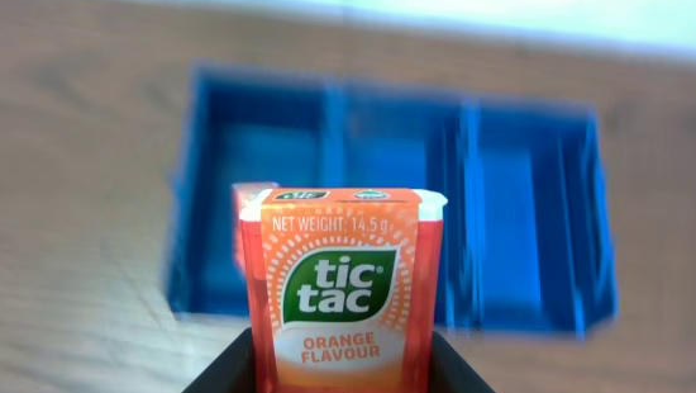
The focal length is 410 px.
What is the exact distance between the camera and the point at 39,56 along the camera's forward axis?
358mm

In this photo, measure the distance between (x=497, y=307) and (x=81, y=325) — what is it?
1.088 feet

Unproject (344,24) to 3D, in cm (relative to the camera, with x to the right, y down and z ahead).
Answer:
(-0.3, -17.0, 41.1)

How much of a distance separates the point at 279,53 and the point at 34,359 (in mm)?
321

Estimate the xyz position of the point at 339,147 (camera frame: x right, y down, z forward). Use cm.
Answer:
(-0.6, -3.3, 28.3)

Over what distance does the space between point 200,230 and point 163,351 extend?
0.322 feet

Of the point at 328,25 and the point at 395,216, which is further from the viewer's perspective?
the point at 328,25

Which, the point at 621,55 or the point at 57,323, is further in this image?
the point at 621,55

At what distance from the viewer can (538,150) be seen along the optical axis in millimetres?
363

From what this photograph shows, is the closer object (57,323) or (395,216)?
(395,216)

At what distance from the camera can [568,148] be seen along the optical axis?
334 millimetres

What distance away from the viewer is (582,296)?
305mm

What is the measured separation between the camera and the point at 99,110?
0.35m

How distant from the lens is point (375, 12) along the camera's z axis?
1.294 feet

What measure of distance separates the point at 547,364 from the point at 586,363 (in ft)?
0.12

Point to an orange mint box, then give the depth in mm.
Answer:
(343, 274), 73 mm

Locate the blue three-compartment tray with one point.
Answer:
(596, 230)

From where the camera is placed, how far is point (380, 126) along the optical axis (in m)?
0.33

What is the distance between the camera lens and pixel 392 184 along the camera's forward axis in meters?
0.36
